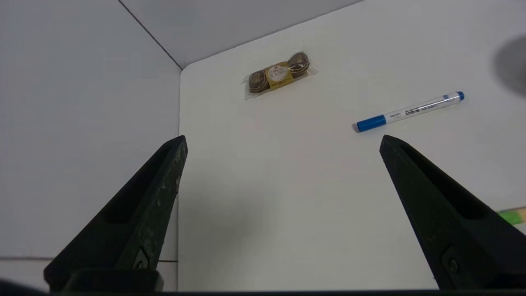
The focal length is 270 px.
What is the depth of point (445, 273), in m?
0.08
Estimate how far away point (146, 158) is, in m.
0.42
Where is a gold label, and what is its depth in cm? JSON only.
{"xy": [278, 74], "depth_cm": 45.5}
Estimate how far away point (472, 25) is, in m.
0.40
